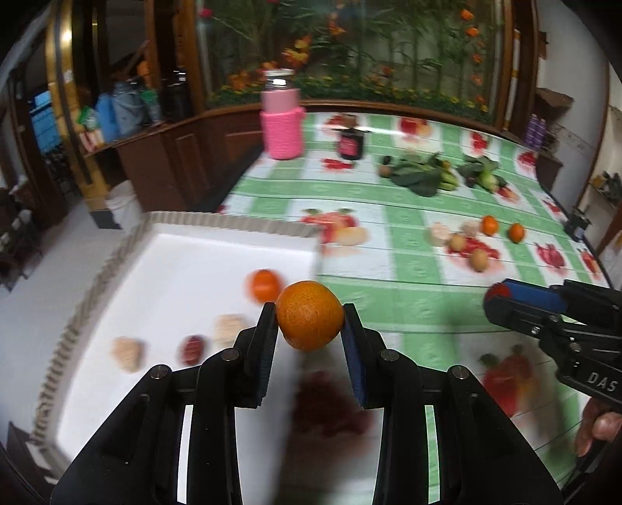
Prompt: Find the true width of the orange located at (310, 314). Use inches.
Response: 1.2

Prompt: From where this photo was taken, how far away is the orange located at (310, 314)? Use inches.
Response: 3.9

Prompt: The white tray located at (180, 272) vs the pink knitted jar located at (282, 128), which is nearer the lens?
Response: white tray

